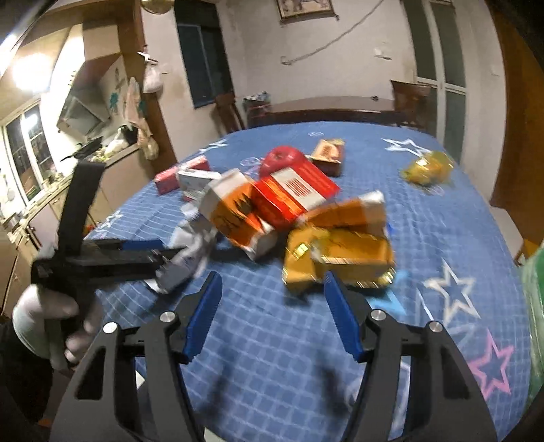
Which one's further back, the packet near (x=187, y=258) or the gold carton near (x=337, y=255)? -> the packet
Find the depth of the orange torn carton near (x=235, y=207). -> approx. 20.2cm
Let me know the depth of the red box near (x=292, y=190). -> approx. 22.1cm
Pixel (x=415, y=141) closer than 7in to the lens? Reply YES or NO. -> NO
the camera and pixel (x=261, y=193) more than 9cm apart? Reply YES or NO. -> YES
